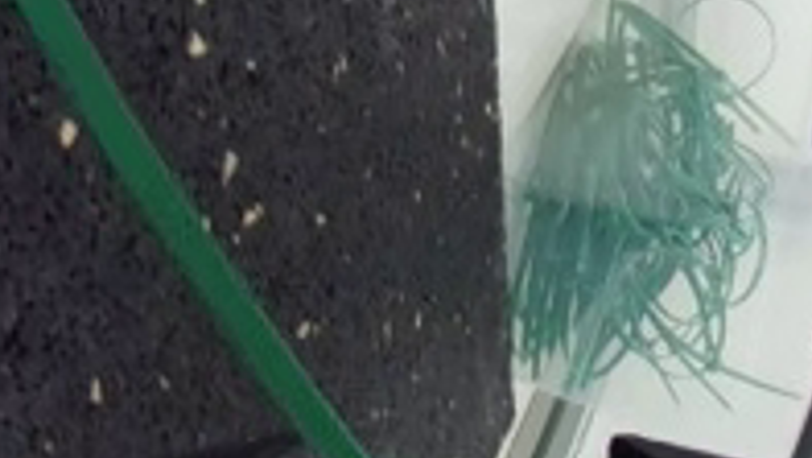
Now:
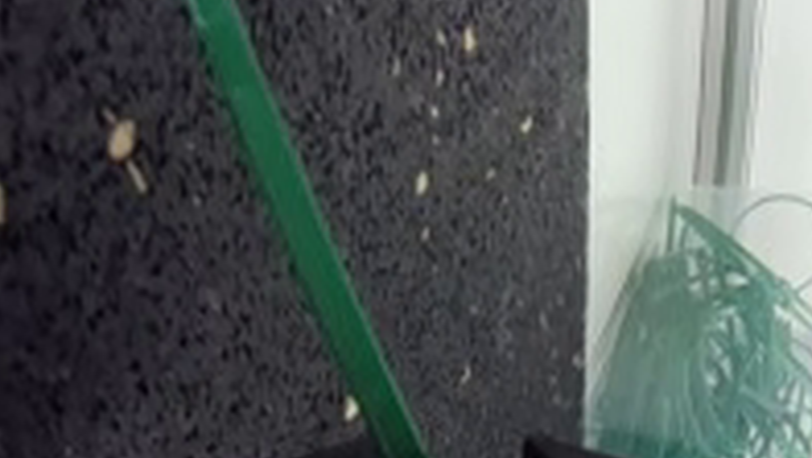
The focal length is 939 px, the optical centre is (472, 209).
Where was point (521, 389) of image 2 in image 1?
[423, 121]
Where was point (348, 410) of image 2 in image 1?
[201, 59]
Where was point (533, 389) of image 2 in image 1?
[439, 127]
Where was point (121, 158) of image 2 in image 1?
out of view
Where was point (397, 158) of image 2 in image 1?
out of view
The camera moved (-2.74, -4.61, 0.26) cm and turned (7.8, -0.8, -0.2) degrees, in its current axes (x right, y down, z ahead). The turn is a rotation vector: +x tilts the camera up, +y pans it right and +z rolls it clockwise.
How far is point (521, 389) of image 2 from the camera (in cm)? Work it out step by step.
Match in image 1: (423, 121)
Lens distortion: small
Without the rotation = (423, 121) rotated by (-7.8, 0.8, 0.2) degrees = (436, 249)
Shift in y = 249 - 389 = -140 px
Pixels from centre = 249 - 209 = 40 px
Depth = (focal length · move down - pixels from centre · move ahead) / shift = (939 · (-4.61) - 40 · 0.26) / (-140) = (-4328.79 - 10.4) / (-140) = -4339.19 / (-140) = 31.0 cm
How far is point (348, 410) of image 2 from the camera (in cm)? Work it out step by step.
Match in image 1: (201, 59)
Lens distortion: too large to triangulate
Estimated depth ≈ 18.5 cm
